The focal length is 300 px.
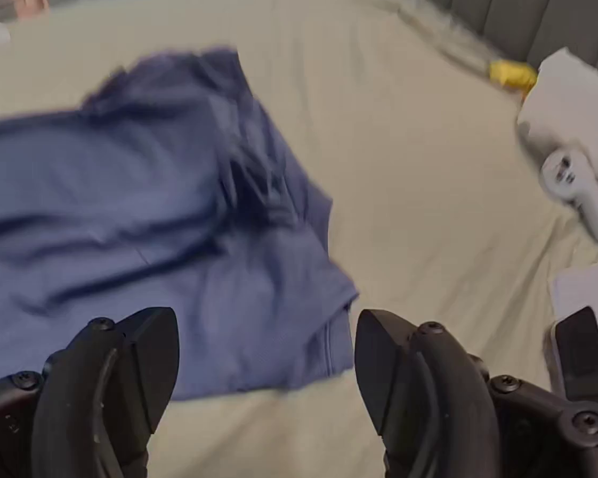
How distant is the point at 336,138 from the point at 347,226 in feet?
0.340

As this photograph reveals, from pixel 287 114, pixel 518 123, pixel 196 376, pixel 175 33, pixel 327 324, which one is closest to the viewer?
pixel 196 376

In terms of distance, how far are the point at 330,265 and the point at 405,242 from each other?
0.228 ft

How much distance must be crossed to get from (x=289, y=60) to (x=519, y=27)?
52.4cm

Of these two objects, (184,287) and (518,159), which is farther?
(518,159)

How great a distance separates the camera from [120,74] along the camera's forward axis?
24.9cm

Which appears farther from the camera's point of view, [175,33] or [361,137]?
[175,33]

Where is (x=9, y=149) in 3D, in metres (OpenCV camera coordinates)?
(-0.334, -0.084, 0.229)

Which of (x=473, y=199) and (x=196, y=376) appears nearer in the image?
(x=196, y=376)

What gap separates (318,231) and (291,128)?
126 mm

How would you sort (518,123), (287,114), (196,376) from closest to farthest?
(196,376) → (287,114) → (518,123)

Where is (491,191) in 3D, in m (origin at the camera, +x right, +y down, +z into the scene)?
(0.203, -0.041, 0.277)

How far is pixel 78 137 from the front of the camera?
0.249m

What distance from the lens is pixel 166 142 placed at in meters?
0.249

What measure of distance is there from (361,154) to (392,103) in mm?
113

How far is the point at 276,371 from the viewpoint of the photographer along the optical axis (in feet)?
0.573

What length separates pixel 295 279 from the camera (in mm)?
199

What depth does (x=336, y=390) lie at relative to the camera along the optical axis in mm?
175

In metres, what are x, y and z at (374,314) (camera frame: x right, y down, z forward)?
(0.028, 0.029, 0.111)

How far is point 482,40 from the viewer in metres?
0.519

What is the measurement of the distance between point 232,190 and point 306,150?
94mm

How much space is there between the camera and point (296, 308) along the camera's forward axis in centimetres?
19.1

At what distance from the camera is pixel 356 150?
282 mm
